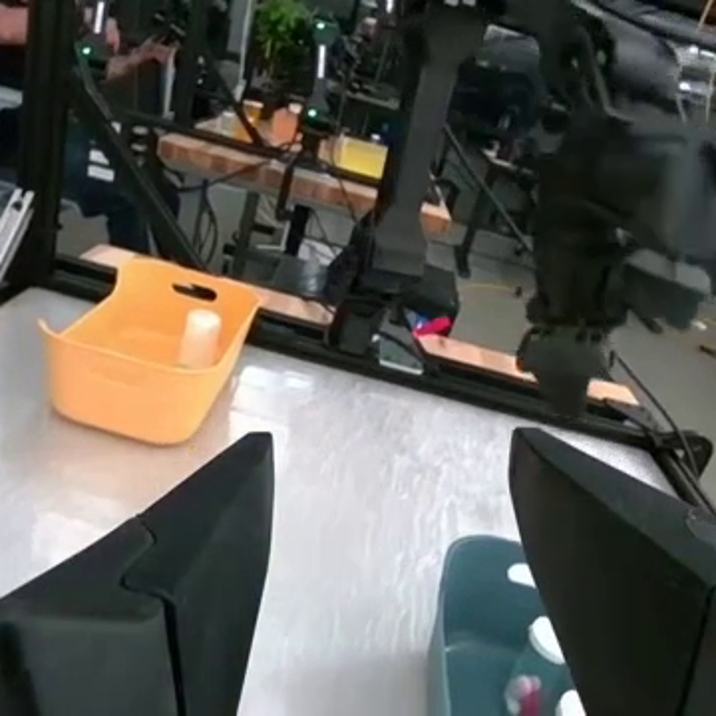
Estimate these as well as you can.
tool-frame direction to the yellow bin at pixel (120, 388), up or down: down
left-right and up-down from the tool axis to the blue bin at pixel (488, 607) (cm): 7.9 to the right, 23.1 down
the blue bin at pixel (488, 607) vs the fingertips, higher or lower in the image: lower
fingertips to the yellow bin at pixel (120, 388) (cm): 41.0
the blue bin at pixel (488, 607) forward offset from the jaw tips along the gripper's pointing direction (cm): 22.4
